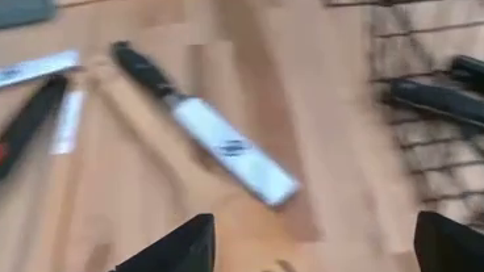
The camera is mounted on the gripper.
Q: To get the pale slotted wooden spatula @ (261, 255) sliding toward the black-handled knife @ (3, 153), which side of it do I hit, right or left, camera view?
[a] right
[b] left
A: a
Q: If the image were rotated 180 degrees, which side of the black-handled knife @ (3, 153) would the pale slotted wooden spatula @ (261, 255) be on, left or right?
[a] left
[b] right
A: a
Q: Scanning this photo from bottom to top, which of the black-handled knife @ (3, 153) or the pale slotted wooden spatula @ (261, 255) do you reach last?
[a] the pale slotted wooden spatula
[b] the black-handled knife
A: b
